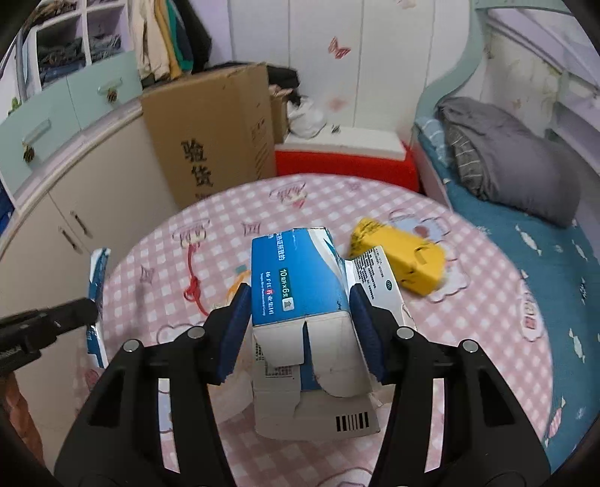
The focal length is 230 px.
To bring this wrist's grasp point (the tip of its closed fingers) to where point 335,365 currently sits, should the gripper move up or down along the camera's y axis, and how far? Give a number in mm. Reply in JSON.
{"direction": "down", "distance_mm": 25}

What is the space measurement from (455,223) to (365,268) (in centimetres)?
21.7

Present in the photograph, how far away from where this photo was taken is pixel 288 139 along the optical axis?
1.155 m

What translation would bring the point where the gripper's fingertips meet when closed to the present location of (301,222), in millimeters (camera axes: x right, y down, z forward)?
(-1, -46, 150)

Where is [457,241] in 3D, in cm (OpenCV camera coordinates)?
(20.1, 1.4, 24.8)

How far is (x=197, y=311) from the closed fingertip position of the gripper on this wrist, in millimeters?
130

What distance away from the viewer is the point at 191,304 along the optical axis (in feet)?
0.667

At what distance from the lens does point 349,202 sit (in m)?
0.303

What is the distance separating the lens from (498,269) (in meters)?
0.210

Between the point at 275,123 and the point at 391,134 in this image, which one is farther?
the point at 391,134

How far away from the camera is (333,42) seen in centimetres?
94.1

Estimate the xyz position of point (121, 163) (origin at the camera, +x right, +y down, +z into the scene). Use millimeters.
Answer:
(-688, -256, 658)

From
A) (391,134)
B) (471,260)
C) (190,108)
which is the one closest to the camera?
(471,260)

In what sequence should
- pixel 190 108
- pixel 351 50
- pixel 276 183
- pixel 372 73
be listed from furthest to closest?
pixel 372 73 → pixel 351 50 → pixel 190 108 → pixel 276 183

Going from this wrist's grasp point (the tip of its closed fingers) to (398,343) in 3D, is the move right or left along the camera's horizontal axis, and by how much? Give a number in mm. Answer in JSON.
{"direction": "right", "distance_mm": 35}

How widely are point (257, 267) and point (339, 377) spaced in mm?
70

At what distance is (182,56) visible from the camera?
70.6 cm

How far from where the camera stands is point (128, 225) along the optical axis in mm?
746

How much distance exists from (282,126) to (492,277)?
111.0cm

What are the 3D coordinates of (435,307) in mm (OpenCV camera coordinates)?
(132, 76, 191)

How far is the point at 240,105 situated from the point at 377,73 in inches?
34.24

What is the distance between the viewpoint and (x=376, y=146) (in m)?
1.102

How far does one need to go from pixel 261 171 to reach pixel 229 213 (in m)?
0.679

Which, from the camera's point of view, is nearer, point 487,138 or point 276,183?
point 276,183

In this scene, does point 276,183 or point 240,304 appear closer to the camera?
point 240,304

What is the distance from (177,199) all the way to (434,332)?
112.0cm

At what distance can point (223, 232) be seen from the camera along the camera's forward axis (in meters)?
0.271
